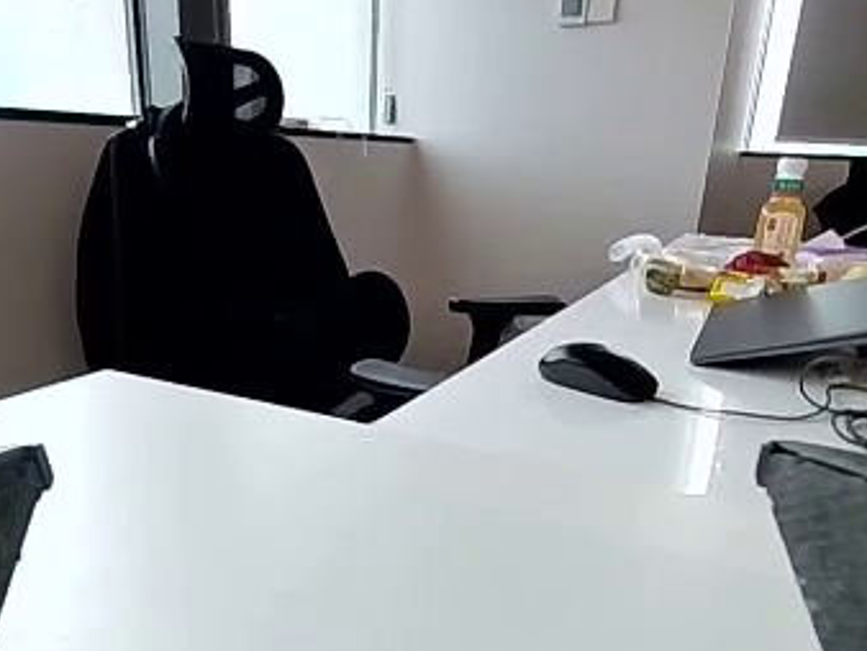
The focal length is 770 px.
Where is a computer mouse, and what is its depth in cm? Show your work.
Pixel: (596, 375)
Edge pixels: (544, 355), (658, 387)
Size in pixels = sqrt((658 - 544)**2 + (387 - 355)**2) = 118 px
Physical size ~ 9.8 cm
Depth = focal length * physical size / size in pixels = 770 * 9.8 / 118 = 63.9 cm
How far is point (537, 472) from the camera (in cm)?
48.5
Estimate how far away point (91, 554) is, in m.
0.367
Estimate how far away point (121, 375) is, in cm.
62.7
